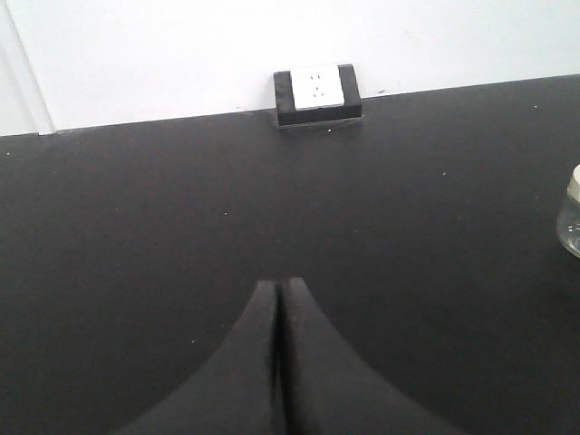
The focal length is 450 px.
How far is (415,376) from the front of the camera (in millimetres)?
345

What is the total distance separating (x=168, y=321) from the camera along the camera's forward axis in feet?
1.361

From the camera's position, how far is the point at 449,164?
2.001 feet

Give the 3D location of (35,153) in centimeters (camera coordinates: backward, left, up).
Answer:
(-75.9, 41.2, 7.6)

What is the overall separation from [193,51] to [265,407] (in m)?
0.786

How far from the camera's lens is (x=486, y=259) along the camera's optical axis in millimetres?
447

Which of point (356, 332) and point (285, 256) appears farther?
point (285, 256)

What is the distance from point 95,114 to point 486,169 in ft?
2.192

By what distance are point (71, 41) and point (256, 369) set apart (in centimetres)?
82.0

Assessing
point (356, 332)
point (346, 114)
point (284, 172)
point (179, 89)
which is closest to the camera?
point (356, 332)

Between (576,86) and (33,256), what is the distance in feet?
2.951

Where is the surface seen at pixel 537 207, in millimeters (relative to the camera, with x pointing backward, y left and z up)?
(-512, -295, -10)

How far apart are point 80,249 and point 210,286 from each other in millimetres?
179

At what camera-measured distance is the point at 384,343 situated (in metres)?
0.373

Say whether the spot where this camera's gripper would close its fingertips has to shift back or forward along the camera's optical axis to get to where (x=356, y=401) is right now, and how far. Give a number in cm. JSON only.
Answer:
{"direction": "back", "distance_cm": 5.6}

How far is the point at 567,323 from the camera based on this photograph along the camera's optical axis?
14.71 inches

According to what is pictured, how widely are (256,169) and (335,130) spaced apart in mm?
172

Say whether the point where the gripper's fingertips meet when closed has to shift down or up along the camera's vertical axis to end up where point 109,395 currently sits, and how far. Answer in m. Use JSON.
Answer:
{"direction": "down", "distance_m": 0.125}

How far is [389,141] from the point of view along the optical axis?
0.685 metres

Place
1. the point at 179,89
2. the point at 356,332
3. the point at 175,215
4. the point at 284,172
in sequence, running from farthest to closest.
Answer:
the point at 179,89
the point at 284,172
the point at 175,215
the point at 356,332

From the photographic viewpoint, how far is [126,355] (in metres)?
0.385

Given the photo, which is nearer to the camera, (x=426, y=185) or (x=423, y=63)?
(x=426, y=185)

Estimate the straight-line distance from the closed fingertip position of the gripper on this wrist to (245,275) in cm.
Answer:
34.4

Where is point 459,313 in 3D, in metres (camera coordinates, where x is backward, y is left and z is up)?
(-0.393, -0.158, -0.101)

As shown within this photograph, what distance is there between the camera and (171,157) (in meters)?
0.706

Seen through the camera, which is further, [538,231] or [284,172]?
[284,172]

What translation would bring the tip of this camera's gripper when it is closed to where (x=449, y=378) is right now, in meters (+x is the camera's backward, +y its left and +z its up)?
(-0.221, -0.130, -0.107)
